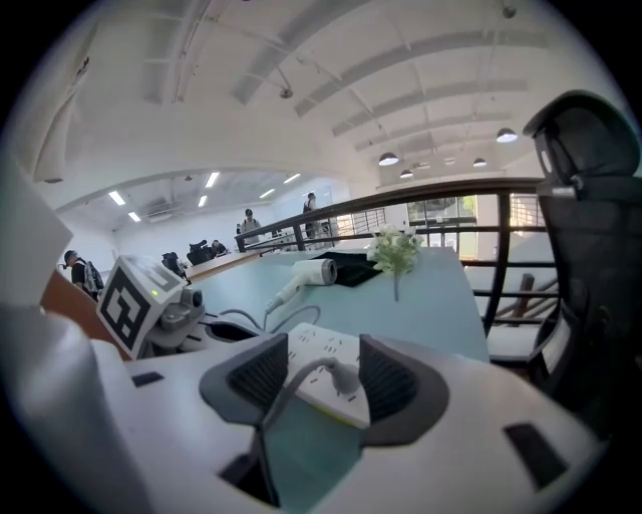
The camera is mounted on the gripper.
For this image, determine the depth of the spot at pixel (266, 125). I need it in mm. 2429 millimeters
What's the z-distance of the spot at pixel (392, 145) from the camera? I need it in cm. 444.6 centimeters
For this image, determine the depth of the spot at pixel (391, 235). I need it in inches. 18.1 inches
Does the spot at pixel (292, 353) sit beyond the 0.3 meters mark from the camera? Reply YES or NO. NO
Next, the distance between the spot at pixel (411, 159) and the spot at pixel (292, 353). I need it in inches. 272.0 inches
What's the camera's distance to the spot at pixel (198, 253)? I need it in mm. 2752 millimeters
